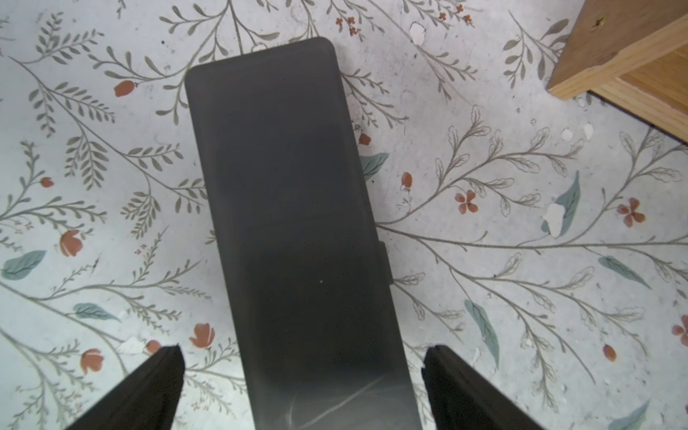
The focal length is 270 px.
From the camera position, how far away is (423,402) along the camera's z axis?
5.55 inches

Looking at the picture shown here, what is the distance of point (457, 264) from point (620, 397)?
100 mm

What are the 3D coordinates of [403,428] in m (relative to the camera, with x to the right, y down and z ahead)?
(0.023, 0.081, 0.114)

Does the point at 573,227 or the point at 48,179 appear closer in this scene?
the point at 48,179

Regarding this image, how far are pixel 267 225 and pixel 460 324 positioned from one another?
108mm

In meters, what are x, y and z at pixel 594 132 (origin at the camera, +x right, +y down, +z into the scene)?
(0.129, -0.041, 0.157)

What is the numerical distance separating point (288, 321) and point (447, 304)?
8.2 centimetres

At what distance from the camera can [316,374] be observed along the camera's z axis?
0.356 ft

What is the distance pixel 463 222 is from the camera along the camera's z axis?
14.7 centimetres

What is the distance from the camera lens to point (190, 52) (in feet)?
0.43

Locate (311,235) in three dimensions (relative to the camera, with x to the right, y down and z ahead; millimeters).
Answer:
(-14, 8, 112)

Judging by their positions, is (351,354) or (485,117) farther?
(485,117)

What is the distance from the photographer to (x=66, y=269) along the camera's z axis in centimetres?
11.8

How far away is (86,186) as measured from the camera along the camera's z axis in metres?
0.12

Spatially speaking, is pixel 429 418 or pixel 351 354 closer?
pixel 351 354

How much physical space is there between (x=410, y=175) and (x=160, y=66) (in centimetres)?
14.0

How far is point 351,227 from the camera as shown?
0.11 m

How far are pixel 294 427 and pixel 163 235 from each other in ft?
0.33

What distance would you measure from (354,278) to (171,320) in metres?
0.09

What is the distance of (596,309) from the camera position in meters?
0.15

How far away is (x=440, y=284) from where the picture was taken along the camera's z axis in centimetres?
14.4
